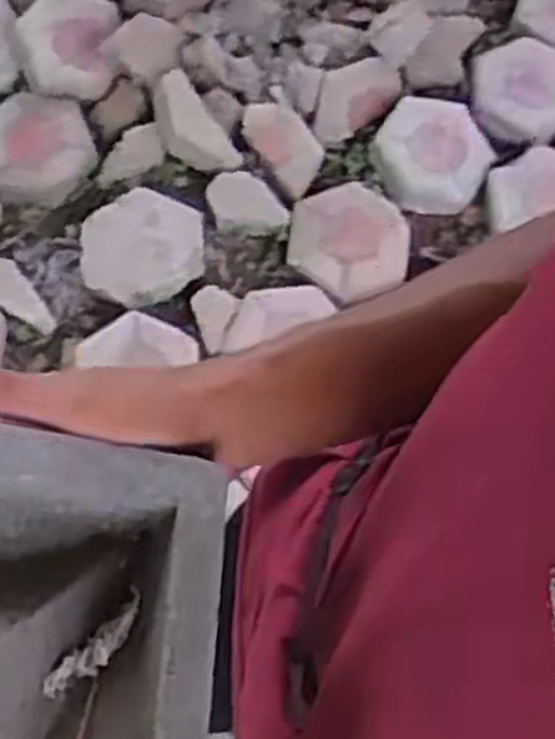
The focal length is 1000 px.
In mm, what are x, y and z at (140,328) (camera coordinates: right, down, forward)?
(-224, -67, 1620)

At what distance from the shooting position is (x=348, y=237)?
5.824 feet

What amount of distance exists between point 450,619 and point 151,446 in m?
0.153

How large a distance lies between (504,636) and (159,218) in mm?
1501

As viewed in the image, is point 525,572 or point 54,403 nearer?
point 525,572

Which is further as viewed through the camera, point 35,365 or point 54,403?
point 35,365

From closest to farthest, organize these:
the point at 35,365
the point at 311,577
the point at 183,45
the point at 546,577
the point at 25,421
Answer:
1. the point at 546,577
2. the point at 25,421
3. the point at 311,577
4. the point at 35,365
5. the point at 183,45

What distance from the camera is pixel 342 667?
0.419m

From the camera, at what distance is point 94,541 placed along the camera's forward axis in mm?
447

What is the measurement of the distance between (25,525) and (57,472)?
38 millimetres

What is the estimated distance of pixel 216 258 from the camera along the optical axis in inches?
68.64

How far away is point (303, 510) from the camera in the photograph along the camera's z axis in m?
0.588

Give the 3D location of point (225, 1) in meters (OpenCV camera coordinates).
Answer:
(-0.102, -0.714, 1.925)

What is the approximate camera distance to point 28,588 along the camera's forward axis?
43.8cm

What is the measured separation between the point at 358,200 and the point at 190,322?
0.391 meters

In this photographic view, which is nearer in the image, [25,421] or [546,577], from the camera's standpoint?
[546,577]

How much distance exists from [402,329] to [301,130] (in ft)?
4.695

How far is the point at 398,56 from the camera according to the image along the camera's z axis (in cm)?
187.3

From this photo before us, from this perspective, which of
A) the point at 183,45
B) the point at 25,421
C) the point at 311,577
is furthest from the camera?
the point at 183,45

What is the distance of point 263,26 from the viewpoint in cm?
190.2

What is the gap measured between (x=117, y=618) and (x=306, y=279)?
135.0 cm

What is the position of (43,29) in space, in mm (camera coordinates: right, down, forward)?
(-434, -629, 1827)

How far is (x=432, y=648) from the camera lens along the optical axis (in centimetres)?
34.8
